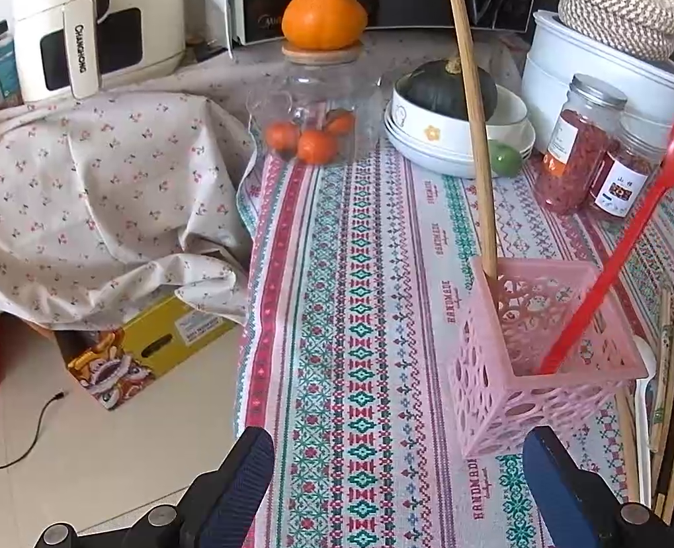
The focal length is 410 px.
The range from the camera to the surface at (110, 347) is fifty-one centimetres.
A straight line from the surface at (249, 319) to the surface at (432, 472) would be seventeen centimetres long.
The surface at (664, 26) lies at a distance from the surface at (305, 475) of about fifty-one centimetres.
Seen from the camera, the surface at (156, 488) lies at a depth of forty-nine centimetres.
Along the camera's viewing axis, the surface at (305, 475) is twenty-one centimetres out.
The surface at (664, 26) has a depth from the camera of twenty-five centimetres.
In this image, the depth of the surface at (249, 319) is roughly thirty centimetres.
